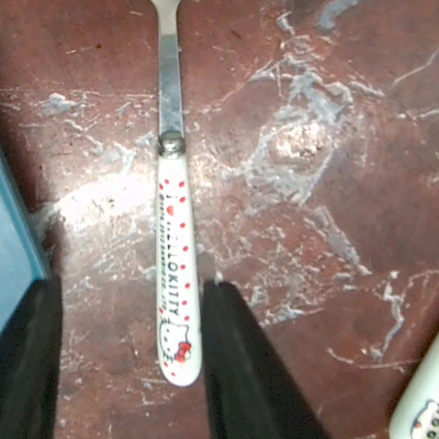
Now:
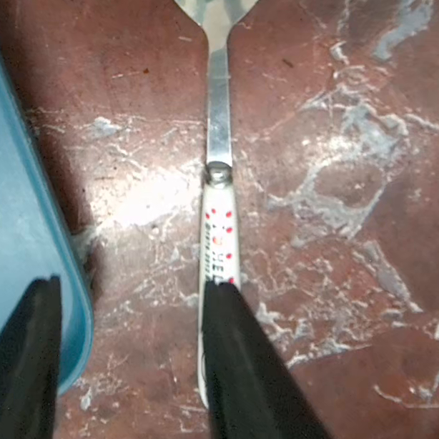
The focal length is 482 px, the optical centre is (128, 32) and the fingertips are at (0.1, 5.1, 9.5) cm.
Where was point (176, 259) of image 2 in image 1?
[133, 233]
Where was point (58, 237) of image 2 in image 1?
[16, 215]
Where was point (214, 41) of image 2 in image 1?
[164, 15]
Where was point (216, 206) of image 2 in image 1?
[169, 176]
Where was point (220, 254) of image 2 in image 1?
[174, 224]
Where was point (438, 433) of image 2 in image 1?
[390, 392]
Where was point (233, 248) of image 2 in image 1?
[186, 217]
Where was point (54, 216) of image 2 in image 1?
[11, 196]
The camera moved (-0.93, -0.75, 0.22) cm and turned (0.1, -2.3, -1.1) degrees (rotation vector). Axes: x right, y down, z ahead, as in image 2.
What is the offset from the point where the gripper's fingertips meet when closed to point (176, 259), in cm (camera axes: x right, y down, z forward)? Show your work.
In image 1: (133, 233)
Lens distortion: small
Corrected for the turn = (133, 233) rotated by (-0.1, 2.3, 1.1) degrees = (149, 234)
Shift in x = 149 - 176 = -27 px
Pixels from centre = 149 - 128 = 21 px
Depth = (focal length * move right - pixels from centre * move ahead) / shift = (482 * (-0.93) - 21 * 0.22) / (-27) = (-448.26 - 4.62) / (-27) = -452.88 / (-27) = 16.8 cm
Right of the camera ~ 1.7 cm
Down from the camera ~ 7.4 cm
From the fingertips = (right, down, depth) - fingertips = (1.7, 7.4, 16.8) - (0.1, 5.1, 9.5) = (1.6, 2.3, 7.3) cm
Between the fingers? no
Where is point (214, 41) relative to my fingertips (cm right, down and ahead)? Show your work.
In image 1: (164, 15)
Lens distortion: small
Corrected for the turn = (164, 15) rotated by (-0.1, 2.3, 1.1) degrees = (184, 17)
Shift in x = 184 - 214 = -30 px
Pixels from centre = 184 - 128 = 56 px
Depth = (focal length * move right - pixels from centre * move ahead) / shift = (482 * (-0.93) - 56 * 0.22) / (-30) = (-448.26 - 12.32) / (-30) = -460.58 / (-30) = 15.4 cm
Right of the camera = (x - centre x) * depth / focal length = (214 - 128) * 15.4 / 482 = 2.7 cm
Down from the camera = (y - centre y) * depth / focal length = (41 - 32) * 15.4 / 482 = 0.3 cm
From the fingertips = (right, down, depth) - fingertips = (2.7, 0.3, 15.4) - (0.1, 5.1, 9.5) = (2.6, -4.8, 5.9) cm
Between the fingers? no
